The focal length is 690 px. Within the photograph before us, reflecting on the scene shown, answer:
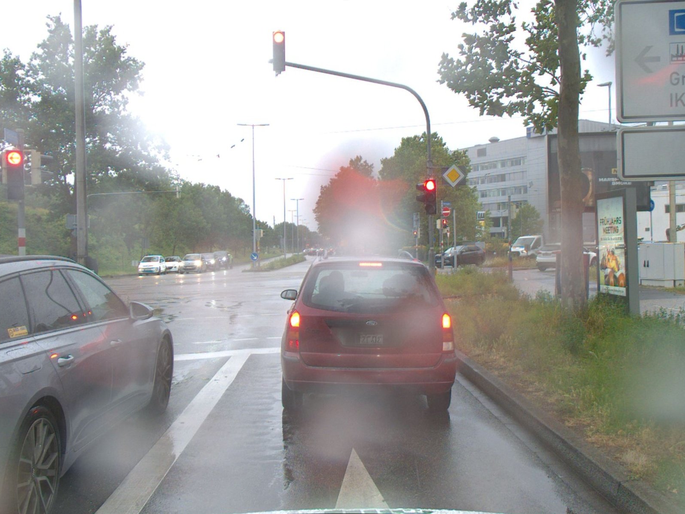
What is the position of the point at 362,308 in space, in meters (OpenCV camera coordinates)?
(0.18, 0.43, 6.08)

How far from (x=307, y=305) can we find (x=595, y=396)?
2.65m

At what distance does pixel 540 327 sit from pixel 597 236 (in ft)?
12.5

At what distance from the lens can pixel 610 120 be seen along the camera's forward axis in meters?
6.94

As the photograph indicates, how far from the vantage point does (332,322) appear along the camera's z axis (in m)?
6.14

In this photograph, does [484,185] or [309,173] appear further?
[484,185]

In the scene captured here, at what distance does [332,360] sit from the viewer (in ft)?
19.9

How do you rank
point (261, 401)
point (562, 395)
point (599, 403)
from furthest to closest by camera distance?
point (599, 403) > point (562, 395) > point (261, 401)

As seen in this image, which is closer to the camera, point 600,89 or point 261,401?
point 261,401

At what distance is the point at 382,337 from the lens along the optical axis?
608 cm

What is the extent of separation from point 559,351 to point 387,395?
3.07 meters

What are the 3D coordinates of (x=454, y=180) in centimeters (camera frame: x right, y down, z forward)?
(269, -177, 1671)

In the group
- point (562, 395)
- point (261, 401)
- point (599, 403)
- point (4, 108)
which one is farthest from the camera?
point (4, 108)

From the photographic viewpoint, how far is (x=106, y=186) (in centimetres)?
5767

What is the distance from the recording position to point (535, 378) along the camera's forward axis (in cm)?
756

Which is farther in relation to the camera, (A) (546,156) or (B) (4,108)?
(B) (4,108)

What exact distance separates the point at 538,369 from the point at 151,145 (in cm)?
6335

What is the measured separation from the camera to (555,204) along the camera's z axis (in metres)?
7.04

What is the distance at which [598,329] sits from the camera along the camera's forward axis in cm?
1008

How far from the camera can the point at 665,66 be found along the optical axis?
265 inches

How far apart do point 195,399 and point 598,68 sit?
514cm

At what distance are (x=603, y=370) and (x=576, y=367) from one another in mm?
286

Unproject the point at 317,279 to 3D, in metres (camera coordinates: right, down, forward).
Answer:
(-0.22, 0.19, 6.16)
